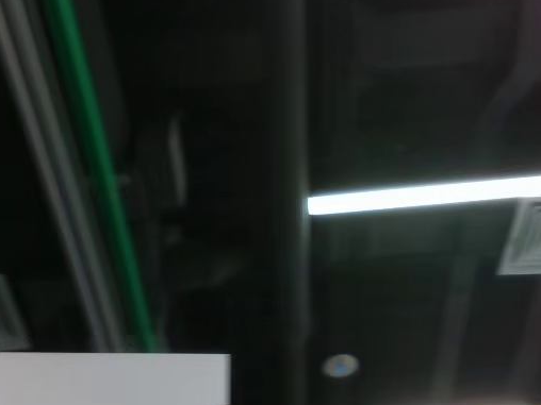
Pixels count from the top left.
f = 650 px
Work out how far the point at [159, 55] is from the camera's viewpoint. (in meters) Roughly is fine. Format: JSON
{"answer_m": 1.5}
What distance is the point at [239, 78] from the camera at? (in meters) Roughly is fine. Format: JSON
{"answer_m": 1.5}
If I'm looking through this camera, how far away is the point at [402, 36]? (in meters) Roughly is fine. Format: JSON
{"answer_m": 1.4}
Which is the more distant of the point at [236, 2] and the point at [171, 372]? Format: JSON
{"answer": "point at [236, 2]"}
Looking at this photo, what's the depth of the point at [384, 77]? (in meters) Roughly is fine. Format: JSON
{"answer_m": 1.4}
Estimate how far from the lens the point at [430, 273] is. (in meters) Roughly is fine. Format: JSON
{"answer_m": 2.0}
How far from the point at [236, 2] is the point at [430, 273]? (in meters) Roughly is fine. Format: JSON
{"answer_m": 1.0}
